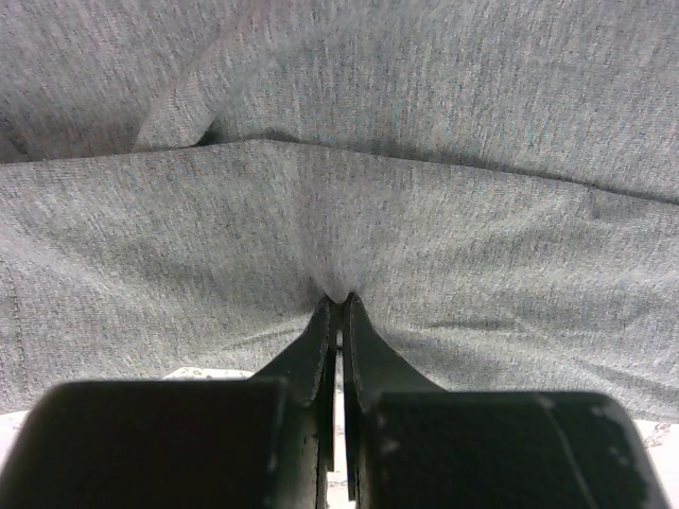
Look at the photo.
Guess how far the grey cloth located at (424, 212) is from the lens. ~12.3 cm
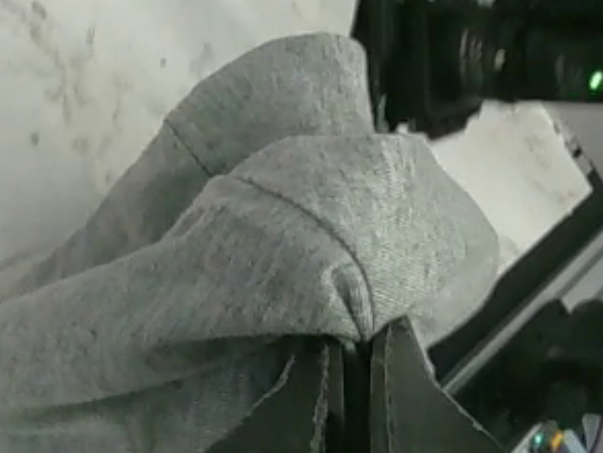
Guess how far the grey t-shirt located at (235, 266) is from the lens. ~13.4 cm
